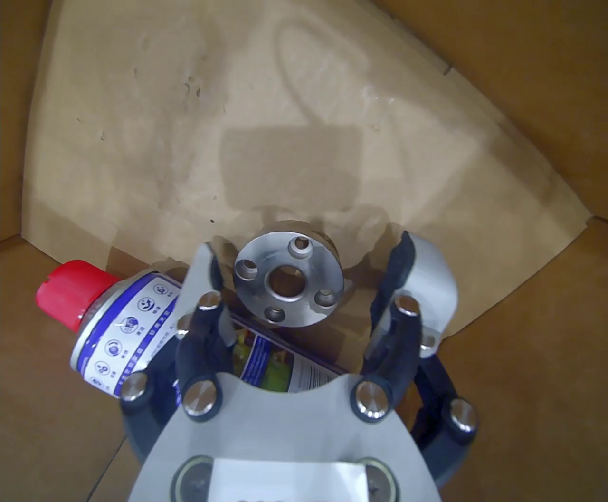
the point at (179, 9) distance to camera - 0.087 m
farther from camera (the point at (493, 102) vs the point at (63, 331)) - The point at (63, 331)
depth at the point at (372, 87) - 0.094 m
